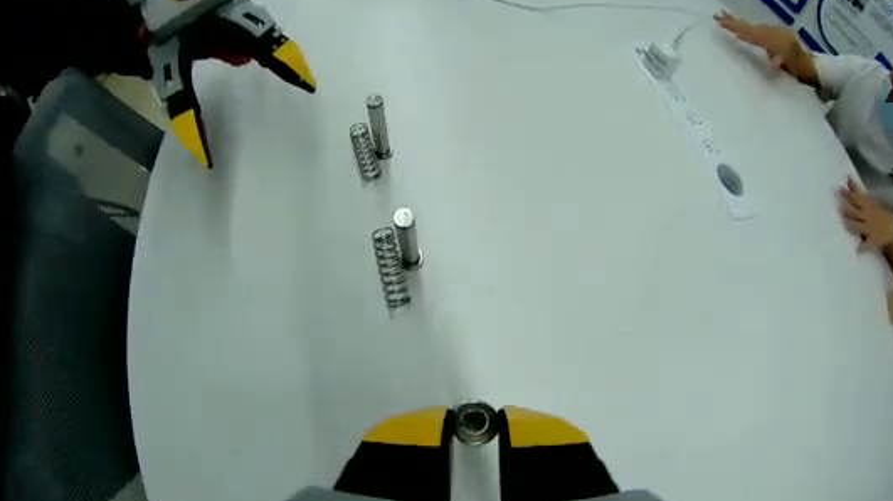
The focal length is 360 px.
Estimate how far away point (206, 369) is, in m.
0.181
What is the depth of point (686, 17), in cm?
50.0
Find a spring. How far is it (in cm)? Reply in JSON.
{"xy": [387, 251], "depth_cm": 23.3}
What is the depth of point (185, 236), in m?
0.220
